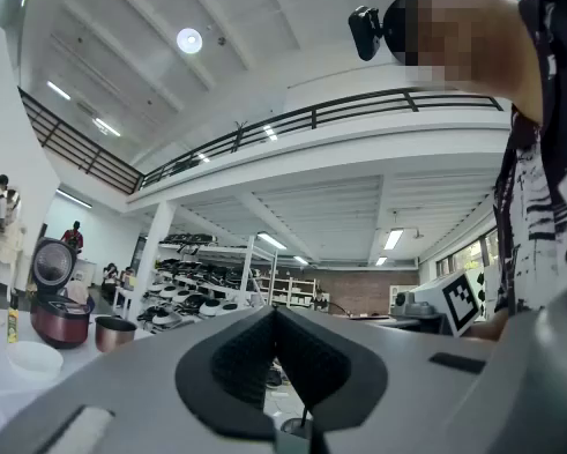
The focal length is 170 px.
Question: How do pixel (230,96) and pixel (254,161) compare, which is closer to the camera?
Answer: pixel (254,161)

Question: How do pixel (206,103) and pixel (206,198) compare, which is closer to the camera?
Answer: pixel (206,198)

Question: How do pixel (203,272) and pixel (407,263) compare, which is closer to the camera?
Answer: pixel (203,272)

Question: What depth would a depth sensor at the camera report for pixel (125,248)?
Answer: 4.55 m

